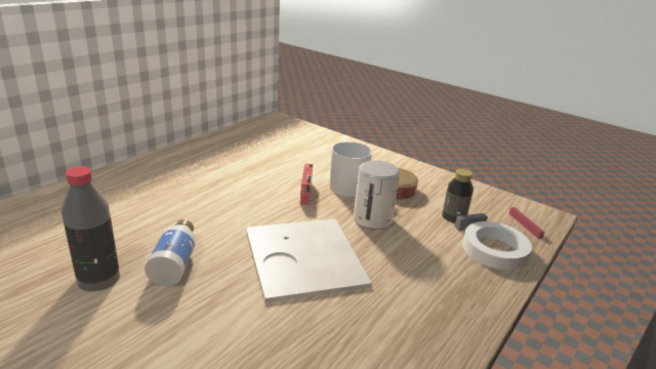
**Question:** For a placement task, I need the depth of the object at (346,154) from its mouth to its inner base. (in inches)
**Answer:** 3.3

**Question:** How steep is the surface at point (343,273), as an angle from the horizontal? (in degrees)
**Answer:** 0

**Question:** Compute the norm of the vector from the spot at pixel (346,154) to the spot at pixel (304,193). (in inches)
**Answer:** 6.0

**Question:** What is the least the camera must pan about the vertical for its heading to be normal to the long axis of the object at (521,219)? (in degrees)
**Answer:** 73

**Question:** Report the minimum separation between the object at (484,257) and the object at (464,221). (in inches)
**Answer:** 0.5

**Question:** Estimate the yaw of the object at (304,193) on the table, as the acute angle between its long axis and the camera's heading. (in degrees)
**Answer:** 0

